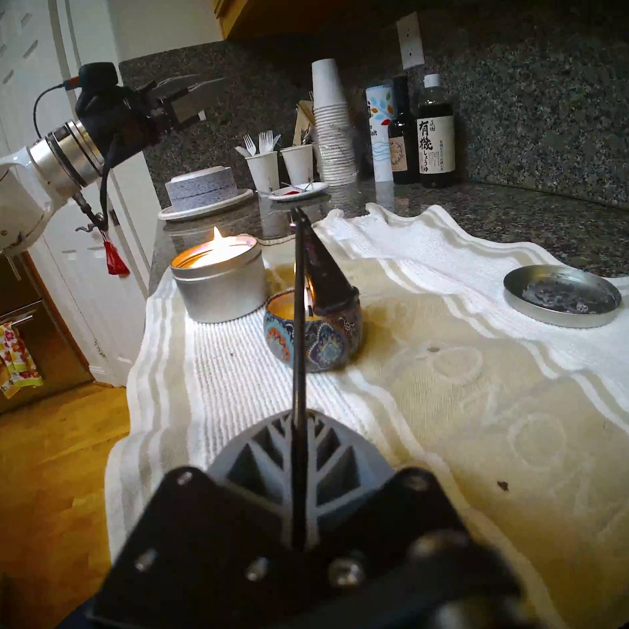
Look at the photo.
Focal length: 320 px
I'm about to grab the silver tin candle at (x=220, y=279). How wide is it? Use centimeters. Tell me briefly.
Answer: Approximately 7.4 cm.
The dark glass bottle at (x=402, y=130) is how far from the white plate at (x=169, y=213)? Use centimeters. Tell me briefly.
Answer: 56.7 cm
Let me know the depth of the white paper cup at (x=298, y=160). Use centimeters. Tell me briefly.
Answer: Roughly 84.6 cm.
